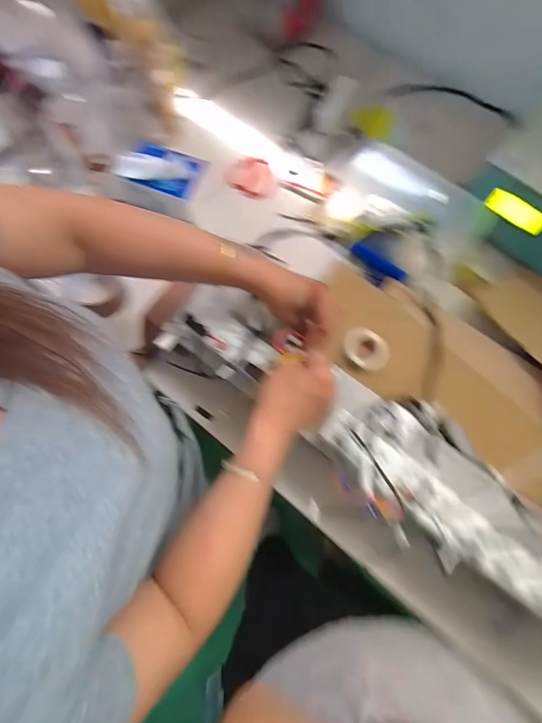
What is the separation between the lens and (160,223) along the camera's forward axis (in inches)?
14.42

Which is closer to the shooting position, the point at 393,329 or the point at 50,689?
the point at 50,689

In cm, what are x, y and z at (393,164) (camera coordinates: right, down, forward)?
(21.1, -33.9, 59.6)

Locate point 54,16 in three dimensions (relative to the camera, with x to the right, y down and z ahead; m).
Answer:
(-0.497, -0.792, 0.793)

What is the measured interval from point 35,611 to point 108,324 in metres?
0.399

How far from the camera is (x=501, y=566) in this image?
39.2cm

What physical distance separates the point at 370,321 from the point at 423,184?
25.1 centimetres

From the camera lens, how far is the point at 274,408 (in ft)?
1.208

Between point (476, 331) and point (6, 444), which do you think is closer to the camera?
point (6, 444)

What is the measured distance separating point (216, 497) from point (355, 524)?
0.240 m

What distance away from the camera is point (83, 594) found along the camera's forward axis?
19.2cm

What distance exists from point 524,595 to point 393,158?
65.9 cm

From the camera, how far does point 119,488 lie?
0.238 m

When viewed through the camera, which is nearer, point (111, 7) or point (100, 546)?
point (100, 546)

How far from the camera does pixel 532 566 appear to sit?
376 mm

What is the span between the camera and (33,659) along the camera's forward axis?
0.542 ft

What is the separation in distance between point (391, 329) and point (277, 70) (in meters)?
0.637

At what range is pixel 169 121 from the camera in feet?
2.213

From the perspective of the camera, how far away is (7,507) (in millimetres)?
193

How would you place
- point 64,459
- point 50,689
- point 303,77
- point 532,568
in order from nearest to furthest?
point 50,689 < point 64,459 < point 532,568 < point 303,77

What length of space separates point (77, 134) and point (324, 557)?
1.297m

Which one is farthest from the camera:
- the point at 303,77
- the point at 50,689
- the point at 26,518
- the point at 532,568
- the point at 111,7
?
the point at 303,77

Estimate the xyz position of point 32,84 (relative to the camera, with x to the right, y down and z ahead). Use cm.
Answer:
(-37.3, -43.3, 54.0)
